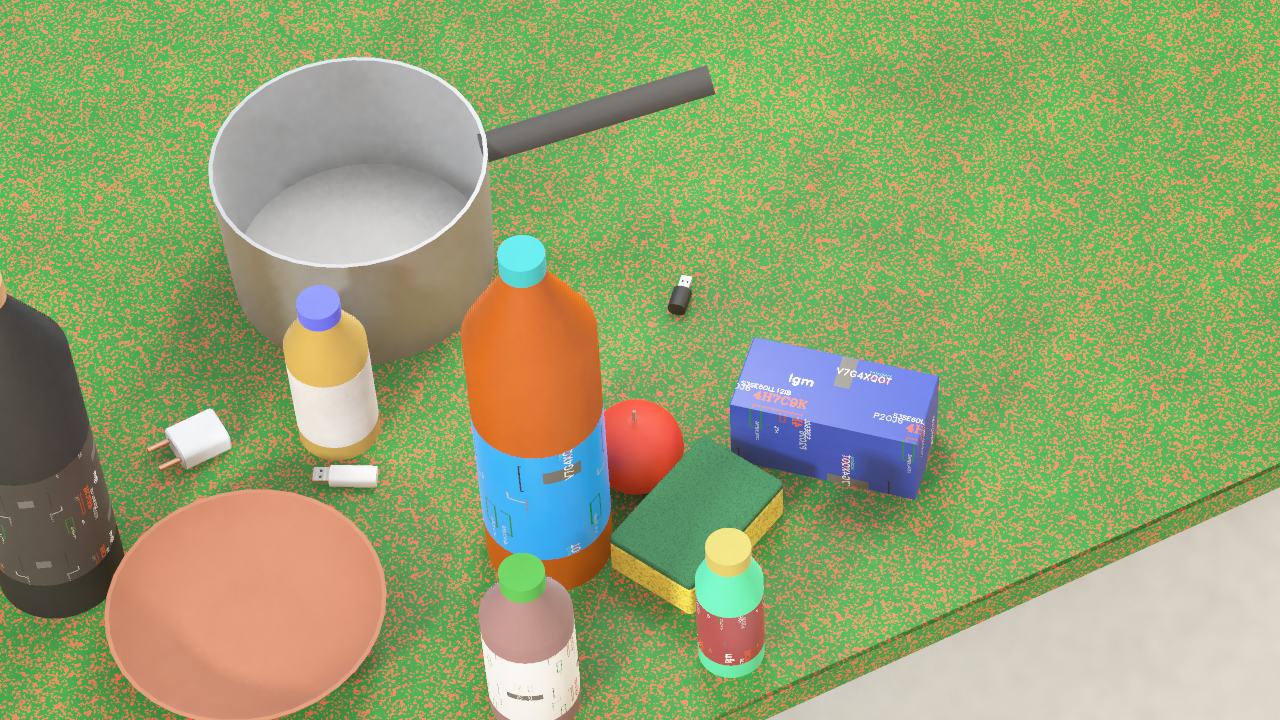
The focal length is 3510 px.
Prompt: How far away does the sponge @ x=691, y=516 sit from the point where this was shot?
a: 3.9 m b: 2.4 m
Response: b

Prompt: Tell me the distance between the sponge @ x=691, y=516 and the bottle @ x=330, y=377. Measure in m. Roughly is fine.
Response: 0.3 m

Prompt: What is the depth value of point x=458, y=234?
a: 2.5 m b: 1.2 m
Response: a

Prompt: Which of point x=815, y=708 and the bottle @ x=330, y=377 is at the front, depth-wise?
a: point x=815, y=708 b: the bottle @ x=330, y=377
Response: b

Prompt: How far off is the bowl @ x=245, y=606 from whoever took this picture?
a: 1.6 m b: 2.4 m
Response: b

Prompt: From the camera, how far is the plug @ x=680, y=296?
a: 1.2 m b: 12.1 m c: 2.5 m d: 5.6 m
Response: c

